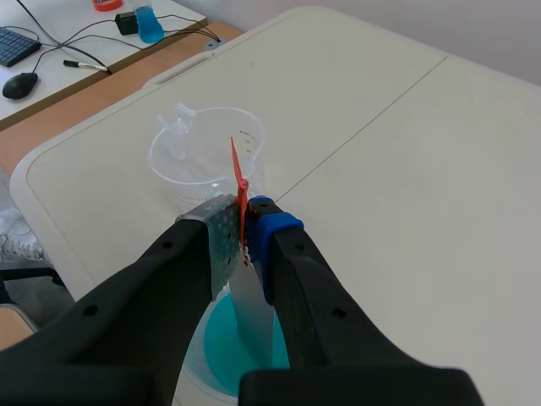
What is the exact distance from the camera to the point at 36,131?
76.0 cm

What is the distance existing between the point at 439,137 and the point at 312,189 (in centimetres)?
16.6

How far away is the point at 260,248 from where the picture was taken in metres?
0.106

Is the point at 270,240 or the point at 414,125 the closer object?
the point at 270,240

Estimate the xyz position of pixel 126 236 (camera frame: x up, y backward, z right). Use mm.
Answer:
(-34, -322, -145)

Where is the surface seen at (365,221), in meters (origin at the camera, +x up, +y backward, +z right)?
(-0.019, -0.320, 0.087)

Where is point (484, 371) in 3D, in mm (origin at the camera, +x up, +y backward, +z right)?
(-127, -242, 156)

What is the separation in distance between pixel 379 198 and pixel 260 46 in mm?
318

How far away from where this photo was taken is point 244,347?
0.237 metres

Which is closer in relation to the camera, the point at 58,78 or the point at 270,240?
the point at 270,240

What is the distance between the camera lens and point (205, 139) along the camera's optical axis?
0.301m

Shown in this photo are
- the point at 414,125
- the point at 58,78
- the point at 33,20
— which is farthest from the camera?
the point at 33,20

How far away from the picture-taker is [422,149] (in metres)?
0.369

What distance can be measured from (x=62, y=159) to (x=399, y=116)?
0.405 meters

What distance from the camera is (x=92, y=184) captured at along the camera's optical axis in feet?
1.186

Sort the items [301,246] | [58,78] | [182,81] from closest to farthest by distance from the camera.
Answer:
[301,246] → [182,81] → [58,78]

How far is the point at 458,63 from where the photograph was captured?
454mm

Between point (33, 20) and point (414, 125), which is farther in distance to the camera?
point (33, 20)

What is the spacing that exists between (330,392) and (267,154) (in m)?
0.343

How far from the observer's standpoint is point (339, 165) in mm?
360

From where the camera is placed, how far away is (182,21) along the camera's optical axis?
39.79 inches

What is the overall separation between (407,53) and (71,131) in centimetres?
47.0

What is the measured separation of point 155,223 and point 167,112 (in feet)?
0.552
